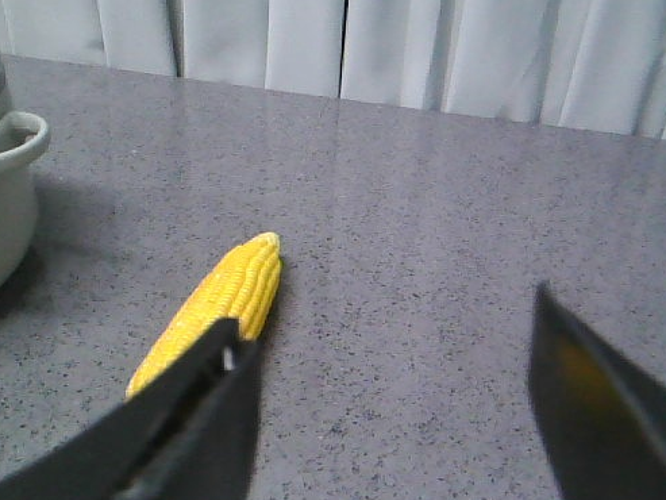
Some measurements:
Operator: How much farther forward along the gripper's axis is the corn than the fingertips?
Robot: ~26.0 cm.
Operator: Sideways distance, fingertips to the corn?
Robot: Left by 9.0 cm.
